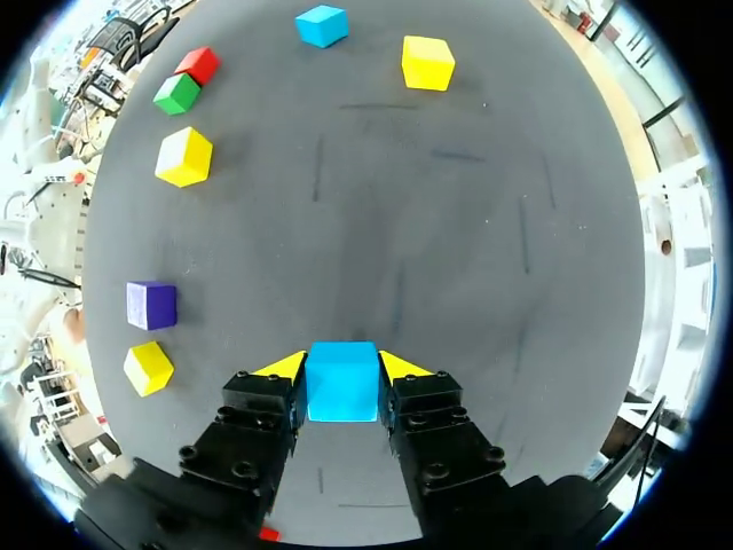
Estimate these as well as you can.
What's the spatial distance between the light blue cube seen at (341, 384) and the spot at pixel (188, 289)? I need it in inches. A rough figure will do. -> 5 inches
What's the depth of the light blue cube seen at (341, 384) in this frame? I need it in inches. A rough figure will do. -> 3 inches
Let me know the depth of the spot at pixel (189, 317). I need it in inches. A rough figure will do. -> 6 inches
